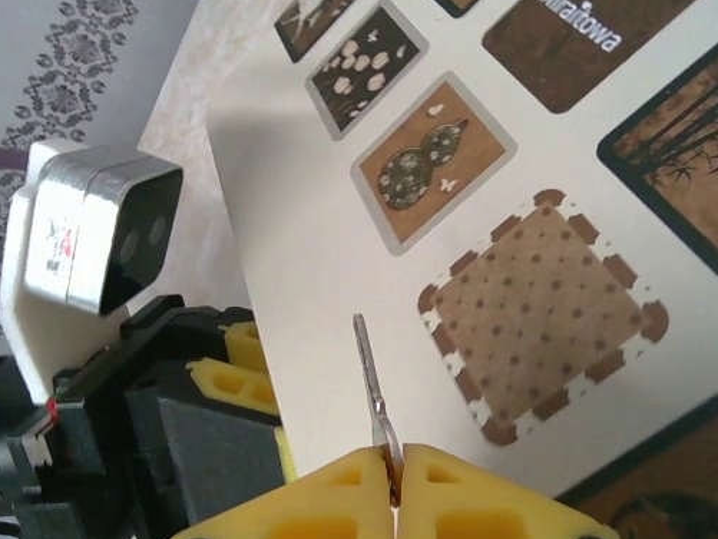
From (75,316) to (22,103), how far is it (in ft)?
1.770

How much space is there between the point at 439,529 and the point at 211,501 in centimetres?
11.5

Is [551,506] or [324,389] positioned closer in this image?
[551,506]

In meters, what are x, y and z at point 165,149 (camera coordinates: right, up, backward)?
(-0.187, 0.116, -0.552)

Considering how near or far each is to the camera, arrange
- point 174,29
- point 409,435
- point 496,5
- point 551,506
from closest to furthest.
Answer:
point 551,506, point 409,435, point 496,5, point 174,29

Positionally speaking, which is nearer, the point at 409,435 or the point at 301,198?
the point at 409,435

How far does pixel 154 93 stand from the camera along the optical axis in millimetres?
681

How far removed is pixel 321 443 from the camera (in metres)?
0.151

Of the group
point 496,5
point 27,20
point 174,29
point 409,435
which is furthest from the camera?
point 174,29

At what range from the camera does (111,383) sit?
16.8 centimetres

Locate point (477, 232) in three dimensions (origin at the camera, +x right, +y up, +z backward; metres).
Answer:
(0.030, 0.009, -0.139)

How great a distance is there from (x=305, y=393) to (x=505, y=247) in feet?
0.229

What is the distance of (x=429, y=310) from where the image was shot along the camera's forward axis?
0.144 metres

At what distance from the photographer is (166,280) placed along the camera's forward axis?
46.4 centimetres

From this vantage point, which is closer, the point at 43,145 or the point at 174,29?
the point at 43,145

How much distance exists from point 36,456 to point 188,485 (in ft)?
0.133

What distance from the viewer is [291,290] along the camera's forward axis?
181 mm

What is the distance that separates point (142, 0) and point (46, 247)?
60.2 centimetres

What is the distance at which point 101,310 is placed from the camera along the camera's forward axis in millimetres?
158

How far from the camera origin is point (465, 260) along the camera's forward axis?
14.1cm

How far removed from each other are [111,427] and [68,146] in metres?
0.082

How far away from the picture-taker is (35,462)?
15.4 centimetres

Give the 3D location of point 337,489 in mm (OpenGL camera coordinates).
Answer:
(-3, -30, -77)
